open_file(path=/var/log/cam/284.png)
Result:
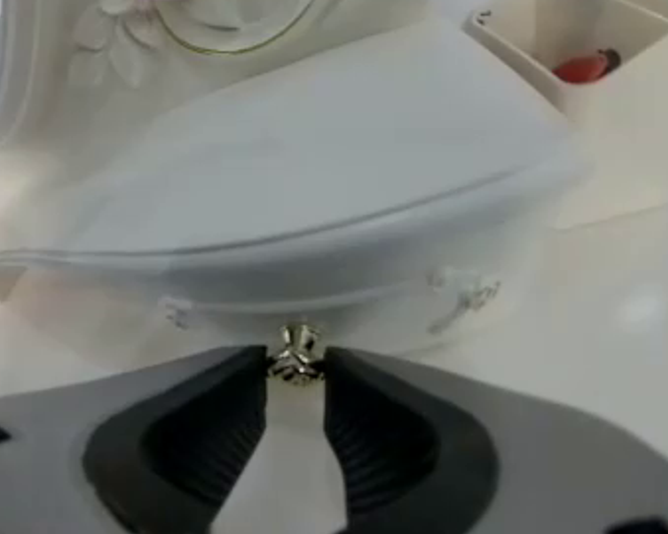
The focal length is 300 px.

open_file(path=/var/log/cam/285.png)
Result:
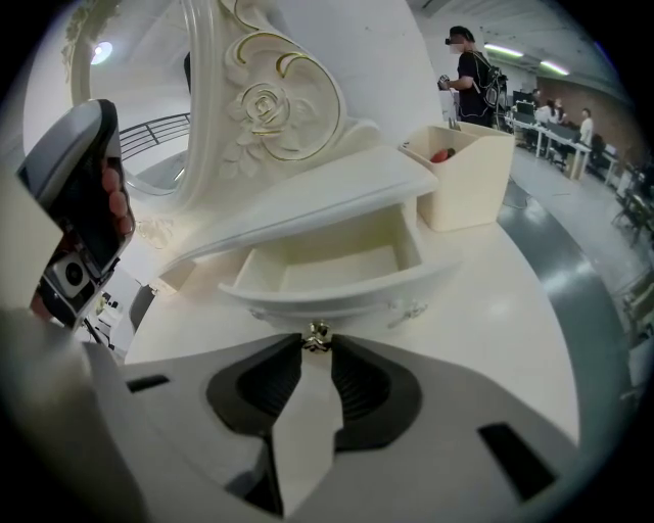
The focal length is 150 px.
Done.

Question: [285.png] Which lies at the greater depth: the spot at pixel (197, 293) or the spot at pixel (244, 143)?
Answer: The spot at pixel (197, 293)

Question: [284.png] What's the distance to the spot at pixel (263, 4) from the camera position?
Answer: 11.4 cm

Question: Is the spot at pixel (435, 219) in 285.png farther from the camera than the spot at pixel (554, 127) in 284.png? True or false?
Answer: True

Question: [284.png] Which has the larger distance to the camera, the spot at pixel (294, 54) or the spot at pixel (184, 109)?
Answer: The spot at pixel (184, 109)

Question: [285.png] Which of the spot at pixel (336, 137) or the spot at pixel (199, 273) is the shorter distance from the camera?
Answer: The spot at pixel (336, 137)

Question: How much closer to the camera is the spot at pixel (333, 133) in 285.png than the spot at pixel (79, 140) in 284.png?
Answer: 2.6 cm

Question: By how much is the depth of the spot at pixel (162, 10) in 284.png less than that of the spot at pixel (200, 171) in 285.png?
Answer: 8.9 cm

